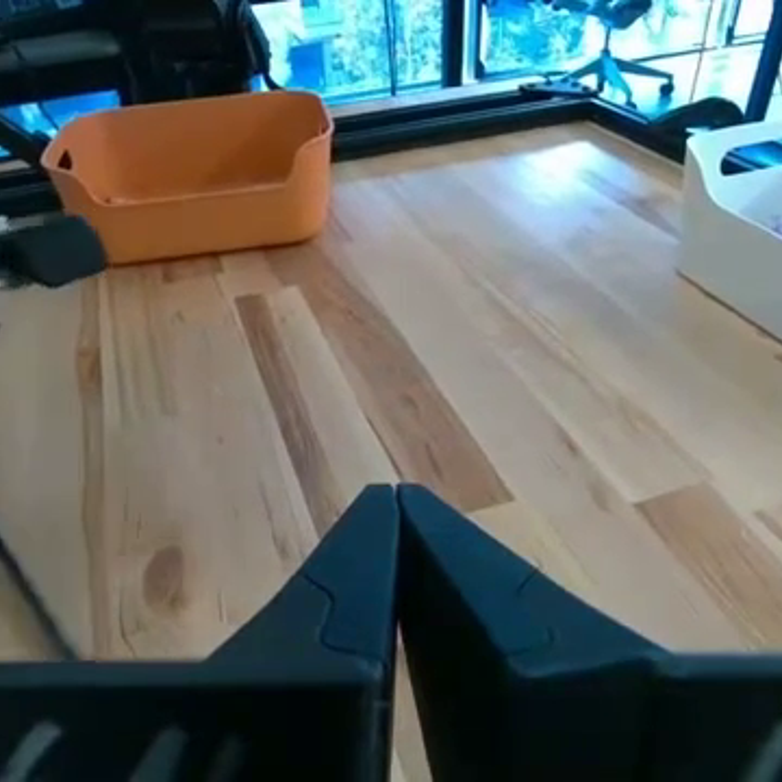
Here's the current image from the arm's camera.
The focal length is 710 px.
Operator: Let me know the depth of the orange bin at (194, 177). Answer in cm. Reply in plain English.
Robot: Seen from the camera, the orange bin at (194, 177) lies at a depth of 61.1 cm.
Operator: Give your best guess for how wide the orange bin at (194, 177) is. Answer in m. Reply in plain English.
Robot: Width-wise, the orange bin at (194, 177) comes in at 0.185 m.
